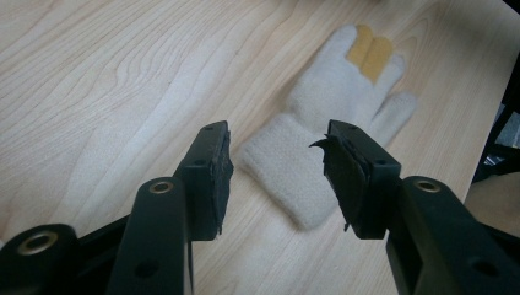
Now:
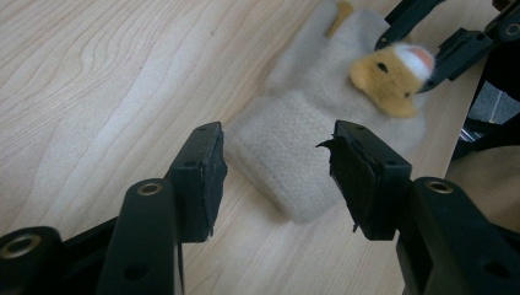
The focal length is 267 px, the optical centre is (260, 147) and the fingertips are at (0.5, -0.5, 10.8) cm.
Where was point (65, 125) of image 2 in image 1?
[99, 134]
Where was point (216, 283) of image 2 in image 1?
[232, 294]
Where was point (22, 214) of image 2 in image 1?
[55, 216]
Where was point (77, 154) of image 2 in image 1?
[108, 161]
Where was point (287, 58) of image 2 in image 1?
[307, 77]
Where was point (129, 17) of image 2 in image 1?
[161, 37]
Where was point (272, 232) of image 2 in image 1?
[289, 247]
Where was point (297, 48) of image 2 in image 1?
[316, 68]
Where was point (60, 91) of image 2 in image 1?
[96, 103]
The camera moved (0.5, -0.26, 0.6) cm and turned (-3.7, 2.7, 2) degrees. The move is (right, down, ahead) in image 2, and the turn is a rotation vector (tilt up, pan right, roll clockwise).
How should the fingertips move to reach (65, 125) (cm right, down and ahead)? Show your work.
Same point in image 1: (99, 134)
Lens distortion: small
Corrected for the turn = (99, 134) rotated by (3.7, -2.7, -2) degrees = (80, 122)
Shift in x = 80 - 65 = 15 px
Pixels from centre = 80 - 260 = -180 px
Depth = (focal length * move right - pixels from centre * move ahead) / shift = (267 * 0.5 - (-180) * 0.6) / 15 = (133.5 - (-108)) / 15 = 241.5 / 15 = 16.1 cm
Right of the camera = (x - centre x) * depth / focal length = (65 - 260) * 16.1 / 267 = -11.8 cm
Down from the camera = (y - centre y) * depth / focal length = (125 - 147) * 16.1 / 267 = -1.3 cm
Offset = (right, down, depth) - fingertips = (-11.8, -1.3, 16.1) - (0.5, -0.5, 10.8) = (-12.3, -0.8, 5.3) cm
Between the fingers? no
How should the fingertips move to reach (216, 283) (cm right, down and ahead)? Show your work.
Same point in image 1: (232, 294)
Lens distortion: small
Corrected for the turn = (232, 294) rotated by (3.7, -2.7, -2) degrees = (225, 274)
Shift in x = 225 - 216 = 9 px, too small to triangulate
Depth by eye ~ 16.3 cm
Right of the camera = (x - centre x) * depth / focal length = (216 - 260) * 16.3 / 267 = -2.7 cm
Down from the camera = (y - centre y) * depth / focal length = (283 - 147) * 16.3 / 267 = 8.3 cm
Offset = (right, down, depth) - fingertips = (-2.7, 8.3, 16.3) - (0.5, -0.5, 10.8) = (-3.2, 8.8, 5.5) cm
Between the fingers? no
